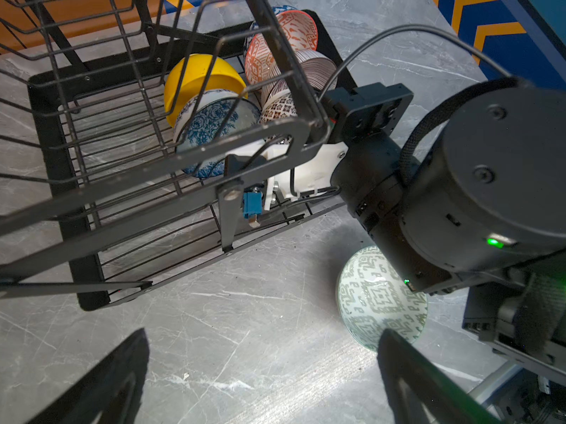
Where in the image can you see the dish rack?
(53, 147)

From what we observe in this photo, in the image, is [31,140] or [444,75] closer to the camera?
[31,140]

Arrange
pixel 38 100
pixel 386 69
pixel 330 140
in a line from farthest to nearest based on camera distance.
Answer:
pixel 386 69
pixel 38 100
pixel 330 140

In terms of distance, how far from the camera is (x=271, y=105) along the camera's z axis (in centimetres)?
26.2

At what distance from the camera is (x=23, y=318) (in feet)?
0.88

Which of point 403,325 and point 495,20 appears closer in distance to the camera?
point 403,325

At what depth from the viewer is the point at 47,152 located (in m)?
0.26

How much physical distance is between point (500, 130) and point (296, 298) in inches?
11.42

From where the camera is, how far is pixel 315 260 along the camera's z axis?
1.170 ft

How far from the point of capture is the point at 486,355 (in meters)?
0.38

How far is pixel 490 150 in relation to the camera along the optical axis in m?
0.09

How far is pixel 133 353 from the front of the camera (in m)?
0.08

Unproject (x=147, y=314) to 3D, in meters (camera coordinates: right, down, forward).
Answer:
(-0.176, 0.124, 0.297)

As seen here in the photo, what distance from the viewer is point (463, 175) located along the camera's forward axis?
9.2 cm

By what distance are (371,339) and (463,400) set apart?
0.909 feet

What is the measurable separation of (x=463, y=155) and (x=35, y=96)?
0.43 metres

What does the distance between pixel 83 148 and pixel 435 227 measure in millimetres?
425

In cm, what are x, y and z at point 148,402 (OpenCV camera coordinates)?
(-16.2, 21.5, 27.8)
